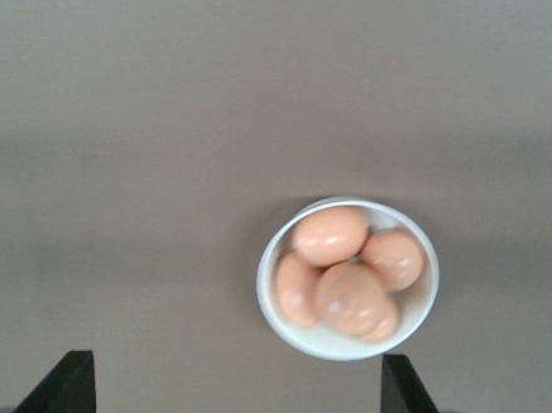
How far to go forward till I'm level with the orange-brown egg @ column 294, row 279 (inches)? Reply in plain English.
The approach depth from the fingertips to the orange-brown egg @ column 294, row 279 is about 6.5 in.
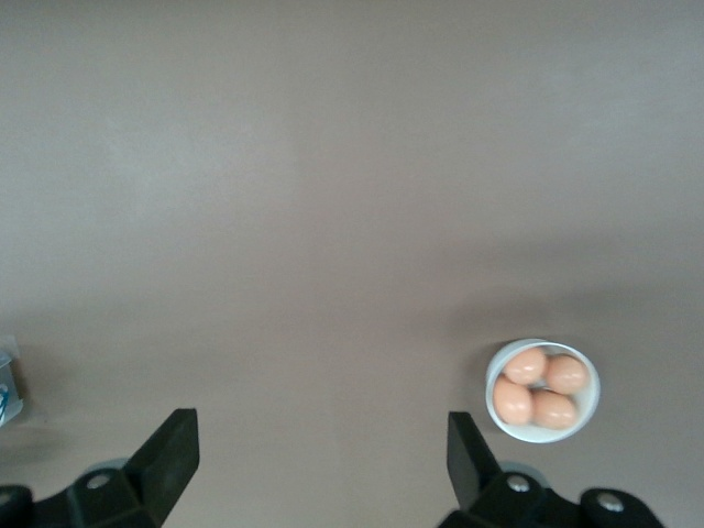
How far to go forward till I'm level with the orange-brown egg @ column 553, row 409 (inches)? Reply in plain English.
The approach depth from the fingertips to the orange-brown egg @ column 553, row 409 is about 10.7 in.
